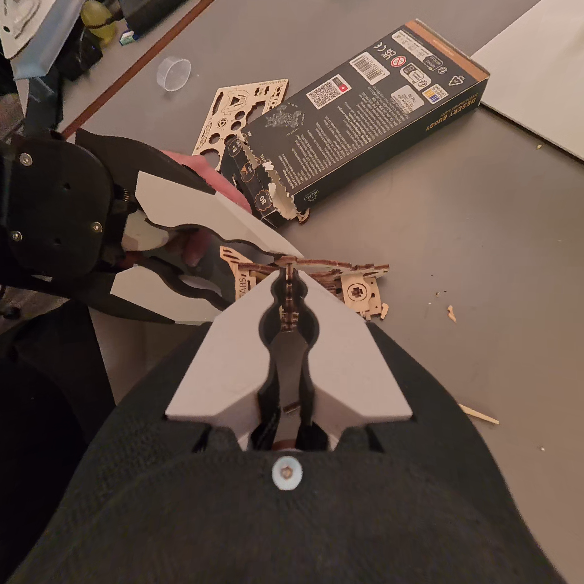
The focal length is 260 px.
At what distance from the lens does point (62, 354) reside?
0.863ft

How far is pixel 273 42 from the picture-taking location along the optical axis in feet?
0.978

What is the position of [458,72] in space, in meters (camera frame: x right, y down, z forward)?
(0.119, -0.155, 0.186)

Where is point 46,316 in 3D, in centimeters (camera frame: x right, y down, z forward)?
(-28.4, 2.9, 29.4)

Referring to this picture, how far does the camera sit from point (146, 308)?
0.155 meters

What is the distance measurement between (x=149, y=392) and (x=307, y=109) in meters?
0.238

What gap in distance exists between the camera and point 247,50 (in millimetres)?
309

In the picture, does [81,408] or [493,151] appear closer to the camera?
[493,151]

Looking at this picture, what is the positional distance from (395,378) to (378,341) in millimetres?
15

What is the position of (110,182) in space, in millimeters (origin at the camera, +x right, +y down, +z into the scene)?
(-95, -57, 135)

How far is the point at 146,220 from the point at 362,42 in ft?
0.909

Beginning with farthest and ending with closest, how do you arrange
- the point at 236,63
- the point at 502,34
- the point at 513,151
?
the point at 236,63, the point at 502,34, the point at 513,151

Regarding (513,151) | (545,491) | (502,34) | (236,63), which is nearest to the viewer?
(545,491)

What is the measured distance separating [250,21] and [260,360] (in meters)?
0.432

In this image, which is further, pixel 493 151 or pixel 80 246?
pixel 493 151

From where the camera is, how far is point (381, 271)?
175 millimetres

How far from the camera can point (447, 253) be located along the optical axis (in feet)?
0.581

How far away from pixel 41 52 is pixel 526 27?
61.5 cm

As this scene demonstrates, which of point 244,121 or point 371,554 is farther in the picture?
point 244,121

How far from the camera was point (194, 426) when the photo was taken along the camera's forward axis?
6.0 centimetres

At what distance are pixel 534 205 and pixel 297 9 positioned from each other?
33.5 centimetres

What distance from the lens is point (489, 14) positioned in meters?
0.220

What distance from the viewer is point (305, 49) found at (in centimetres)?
27.8
